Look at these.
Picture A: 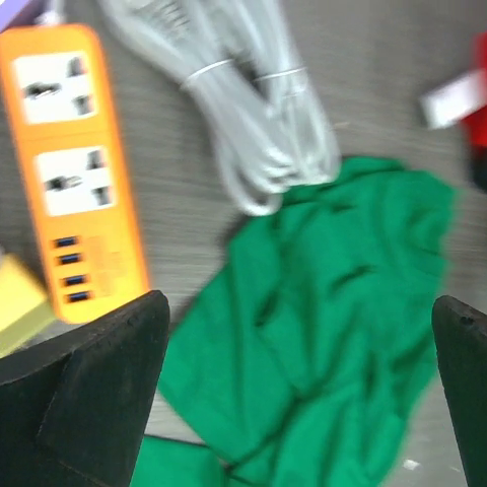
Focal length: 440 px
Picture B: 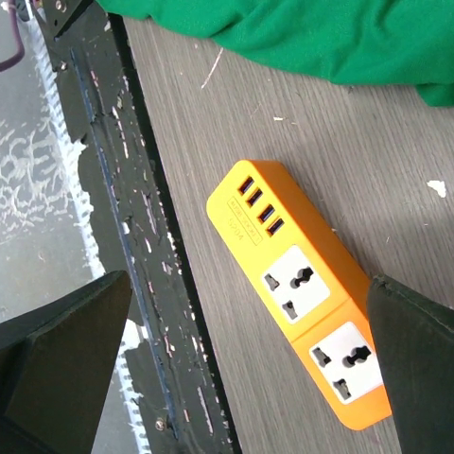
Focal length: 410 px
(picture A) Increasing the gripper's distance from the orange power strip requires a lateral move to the right.
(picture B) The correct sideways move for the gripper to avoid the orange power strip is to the left.
